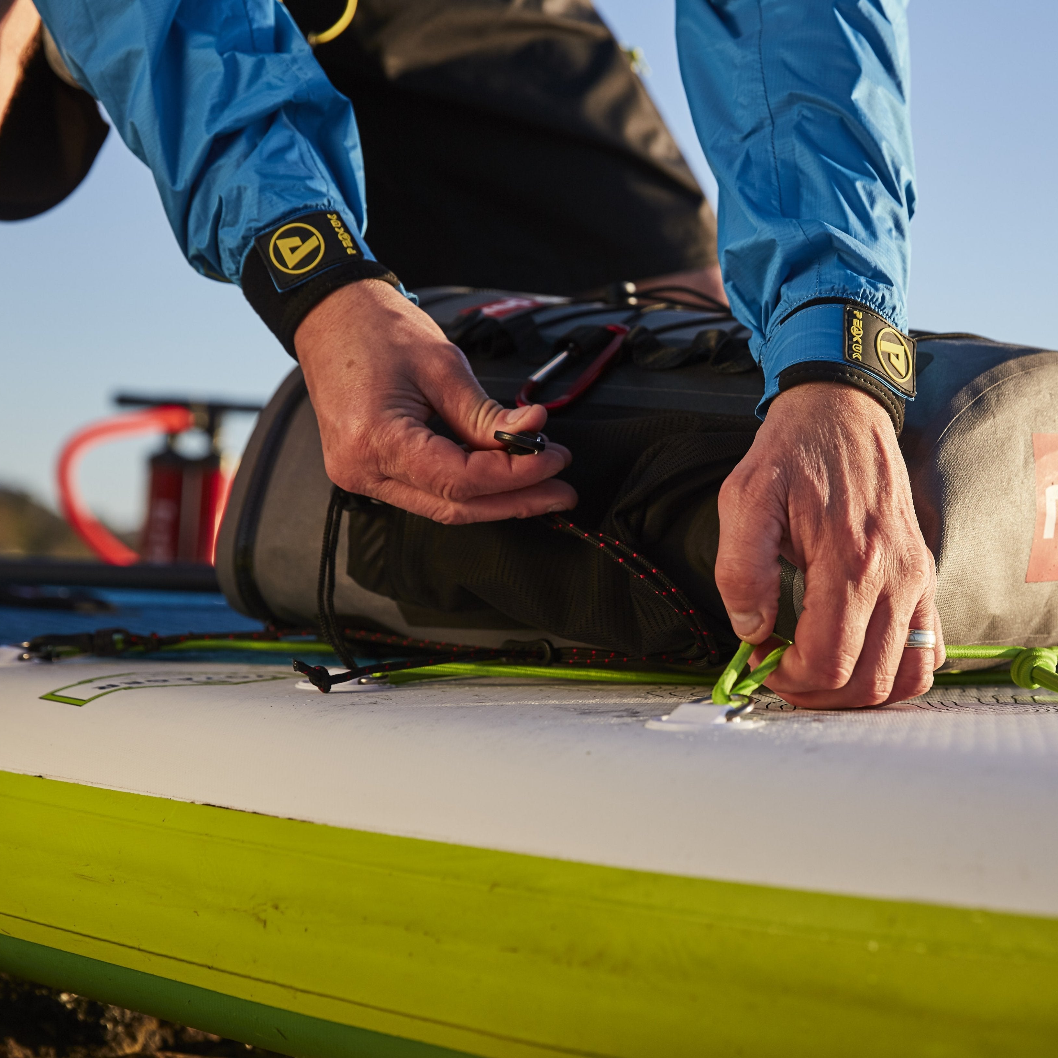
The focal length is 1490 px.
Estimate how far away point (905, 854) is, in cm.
51.2
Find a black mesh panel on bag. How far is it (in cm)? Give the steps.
Location: (564, 568)
Edges: (360, 584), (715, 507)
Apparent span = √((715 − 360)² + (584 − 507)²) = 363 px
Actual span ≈ 18.2 cm
Distance = focal length × actual span ÷ apparent span = 1490 × 18.2 ÷ 363 = 74.7 cm
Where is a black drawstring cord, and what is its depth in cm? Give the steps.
Location: (331, 578)
Edges: (317, 685), (333, 486)
Apparent span = √((333 − 317)² + (685 − 486)²) = 200 px
Actual span ≈ 10.6 cm
Distance = focal length × actual span ÷ apparent span = 1490 × 10.6 ÷ 200 = 79.0 cm
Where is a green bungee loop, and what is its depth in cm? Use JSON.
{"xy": [1050, 678], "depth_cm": 69.9}
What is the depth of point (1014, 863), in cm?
50.1
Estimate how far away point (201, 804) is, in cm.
63.7
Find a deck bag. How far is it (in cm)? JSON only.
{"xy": [658, 465], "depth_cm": 71.7}
